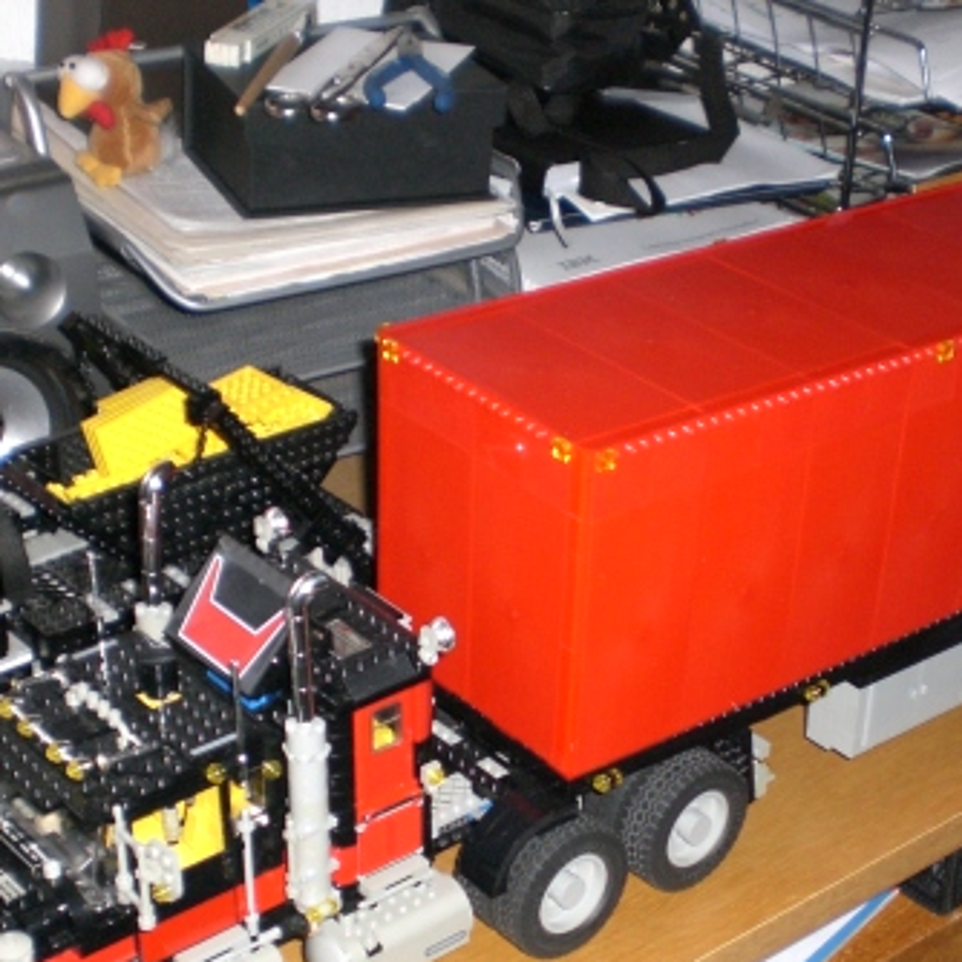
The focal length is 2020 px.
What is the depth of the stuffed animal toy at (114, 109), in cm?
134.2
